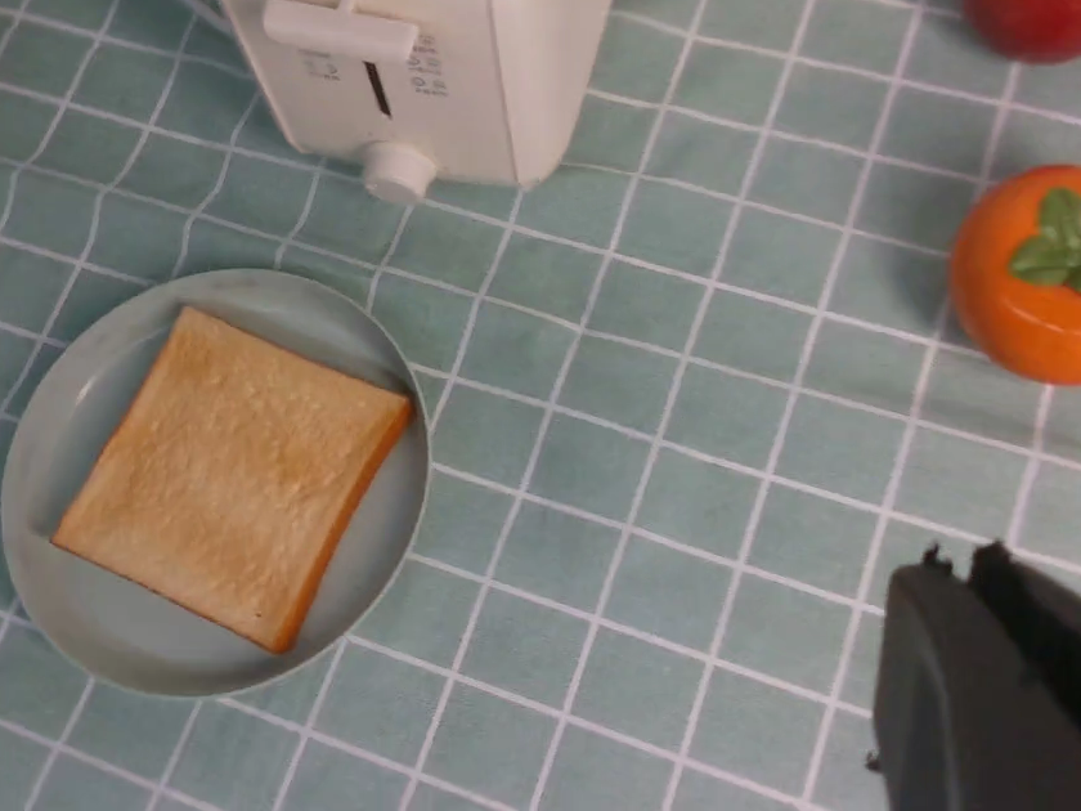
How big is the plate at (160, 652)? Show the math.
True size ≈ 19.5 cm
Edges: (54, 643), (375, 322)
Size in pixels = √((375 − 54)² + (643 − 322)²) = 454 px
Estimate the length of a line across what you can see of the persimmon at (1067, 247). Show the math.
True size ≈ 8.8 cm
Edges: (1067, 166), (1067, 384)
Size in pixels = 384 − 166 = 218 px
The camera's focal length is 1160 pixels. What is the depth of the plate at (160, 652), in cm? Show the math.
Depth = focal length × true size / size in pixels = 1160 × 19.5 / 454 = 49.8 cm
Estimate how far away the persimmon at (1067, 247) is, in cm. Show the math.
Depth = focal length × true size / size in pixels = 1160 × 8.8 / 218 = 46.8 cm
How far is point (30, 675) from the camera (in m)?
0.511
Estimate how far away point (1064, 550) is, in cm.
47.3
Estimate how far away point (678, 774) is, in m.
0.460
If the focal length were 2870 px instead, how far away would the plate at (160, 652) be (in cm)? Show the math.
Depth = focal length × true size / size in pixels = 2870 × 19.5 / 454 = 123.3 cm
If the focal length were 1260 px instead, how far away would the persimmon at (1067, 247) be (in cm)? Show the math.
Depth = focal length × true size / size in pixels = 1260 × 8.8 / 218 = 50.9 cm
